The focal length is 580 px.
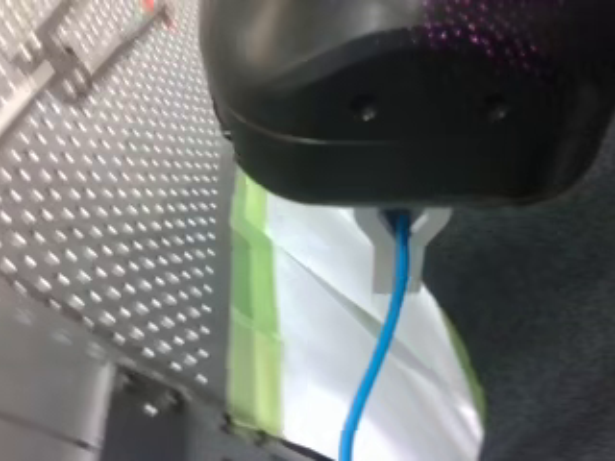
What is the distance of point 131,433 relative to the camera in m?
0.310

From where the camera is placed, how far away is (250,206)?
1.859 ft

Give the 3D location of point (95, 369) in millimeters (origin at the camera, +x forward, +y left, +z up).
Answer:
(322, 113, -75)

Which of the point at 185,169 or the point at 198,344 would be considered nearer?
the point at 198,344

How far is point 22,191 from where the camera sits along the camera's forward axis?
0.358 metres

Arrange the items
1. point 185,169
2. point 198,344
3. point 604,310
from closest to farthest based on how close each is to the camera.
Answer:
point 198,344 → point 185,169 → point 604,310

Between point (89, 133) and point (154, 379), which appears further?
point (89, 133)

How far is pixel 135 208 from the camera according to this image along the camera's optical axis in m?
0.430

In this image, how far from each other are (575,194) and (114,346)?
662mm

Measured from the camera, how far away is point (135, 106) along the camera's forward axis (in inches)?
20.20

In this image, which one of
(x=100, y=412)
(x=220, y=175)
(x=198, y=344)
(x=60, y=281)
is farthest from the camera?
(x=220, y=175)

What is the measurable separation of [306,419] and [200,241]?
0.161 meters

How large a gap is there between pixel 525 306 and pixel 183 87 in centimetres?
52.8

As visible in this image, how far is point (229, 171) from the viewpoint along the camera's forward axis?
22.66 inches

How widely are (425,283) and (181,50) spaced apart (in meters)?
0.482

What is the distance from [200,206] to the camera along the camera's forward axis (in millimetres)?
500

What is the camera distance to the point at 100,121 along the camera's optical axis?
459mm

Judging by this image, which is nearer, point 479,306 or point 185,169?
point 185,169

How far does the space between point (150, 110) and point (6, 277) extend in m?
0.250

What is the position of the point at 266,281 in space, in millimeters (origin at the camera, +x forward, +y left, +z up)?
(509, 36, -44)

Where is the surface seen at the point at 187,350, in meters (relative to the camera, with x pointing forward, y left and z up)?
(0.384, 0.078, -0.078)

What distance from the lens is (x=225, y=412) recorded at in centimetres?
37.7

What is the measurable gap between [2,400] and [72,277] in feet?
0.290
